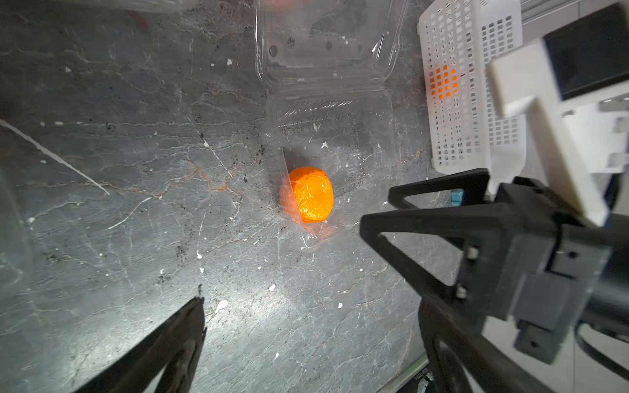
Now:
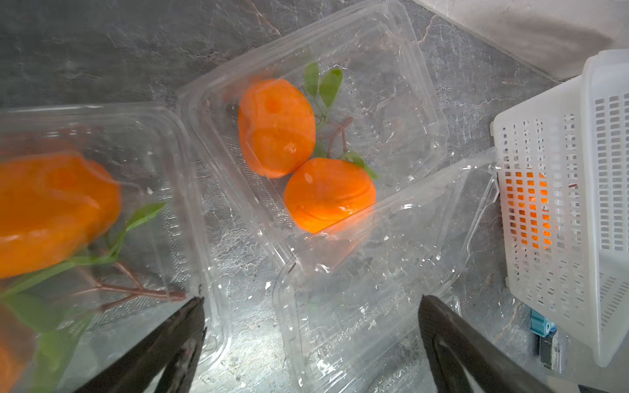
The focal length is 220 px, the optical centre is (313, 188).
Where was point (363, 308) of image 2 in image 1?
[316, 127]
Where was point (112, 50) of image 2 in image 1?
out of view
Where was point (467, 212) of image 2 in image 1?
[400, 89]
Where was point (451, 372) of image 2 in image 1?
on the gripper
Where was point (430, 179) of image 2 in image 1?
[371, 44]
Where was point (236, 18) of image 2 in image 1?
out of view
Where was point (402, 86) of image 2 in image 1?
out of view
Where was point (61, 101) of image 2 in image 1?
out of view
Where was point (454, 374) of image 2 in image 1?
on the gripper
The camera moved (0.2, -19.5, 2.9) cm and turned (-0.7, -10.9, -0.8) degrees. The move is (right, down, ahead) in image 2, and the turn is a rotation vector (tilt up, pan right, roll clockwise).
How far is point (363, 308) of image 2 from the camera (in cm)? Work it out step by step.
Match in image 1: (316, 127)
Lens distortion: small, but non-square pixels can throw off triangulation
Depth ≈ 23.7 cm
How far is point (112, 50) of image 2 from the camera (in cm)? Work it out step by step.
Match in image 1: out of view, so can't triangulate
Depth ≈ 14.2 cm
